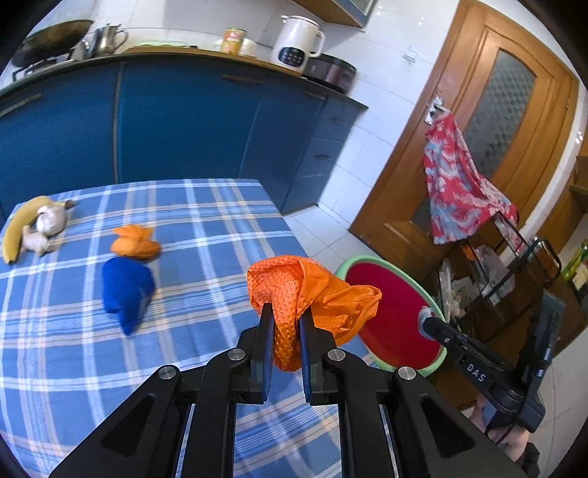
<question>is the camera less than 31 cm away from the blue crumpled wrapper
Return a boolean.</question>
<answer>true</answer>
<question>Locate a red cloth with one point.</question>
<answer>[459, 191]</answer>
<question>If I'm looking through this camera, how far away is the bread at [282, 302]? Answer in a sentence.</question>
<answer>I don't see the bread anywhere in the frame.</answer>
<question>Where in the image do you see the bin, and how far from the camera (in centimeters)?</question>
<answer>[389, 323], 47.1 cm</answer>
